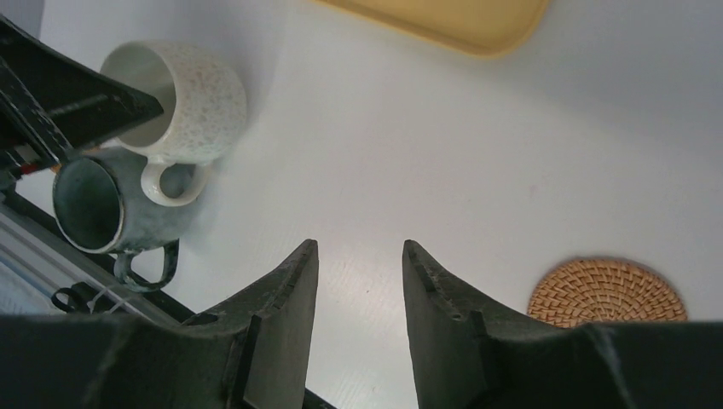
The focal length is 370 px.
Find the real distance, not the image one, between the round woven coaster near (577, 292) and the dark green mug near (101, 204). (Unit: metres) About 0.408 m
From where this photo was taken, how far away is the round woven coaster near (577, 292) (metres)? About 0.262 m
